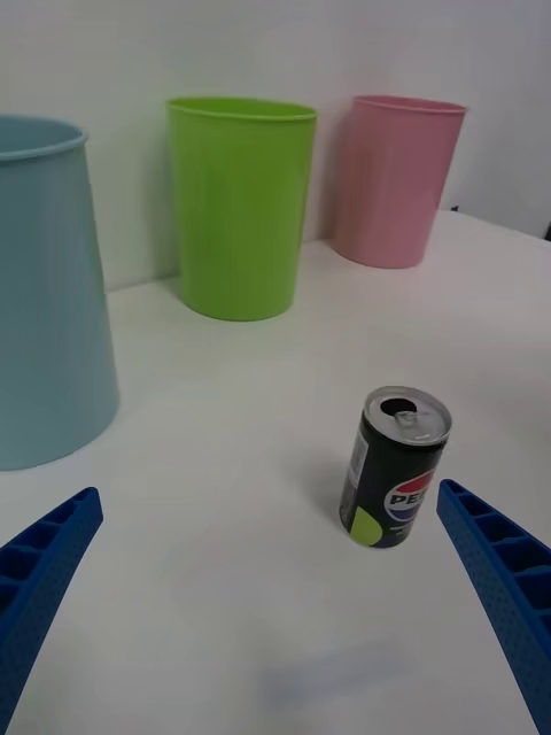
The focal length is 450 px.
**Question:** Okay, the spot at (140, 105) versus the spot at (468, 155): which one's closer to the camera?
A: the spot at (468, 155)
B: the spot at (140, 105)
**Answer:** B

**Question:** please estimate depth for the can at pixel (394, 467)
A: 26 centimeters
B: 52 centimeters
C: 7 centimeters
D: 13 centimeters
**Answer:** A

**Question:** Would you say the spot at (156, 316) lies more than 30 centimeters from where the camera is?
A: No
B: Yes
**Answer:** B

